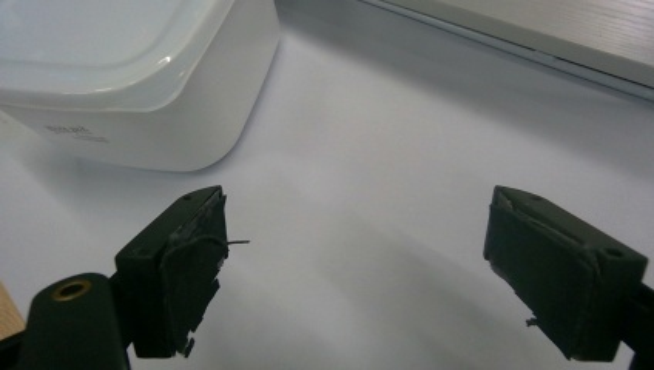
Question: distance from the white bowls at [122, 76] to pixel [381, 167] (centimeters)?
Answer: roughly 11 cm

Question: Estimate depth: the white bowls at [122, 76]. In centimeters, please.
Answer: The white bowls at [122, 76] sits about 11 cm away.

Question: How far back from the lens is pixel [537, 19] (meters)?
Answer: Maybe 0.16 m.

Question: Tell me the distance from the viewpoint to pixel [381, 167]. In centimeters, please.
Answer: Its depth is about 16 cm.

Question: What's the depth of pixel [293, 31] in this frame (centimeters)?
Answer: Its depth is about 21 cm.

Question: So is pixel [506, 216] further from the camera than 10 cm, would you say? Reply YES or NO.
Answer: NO

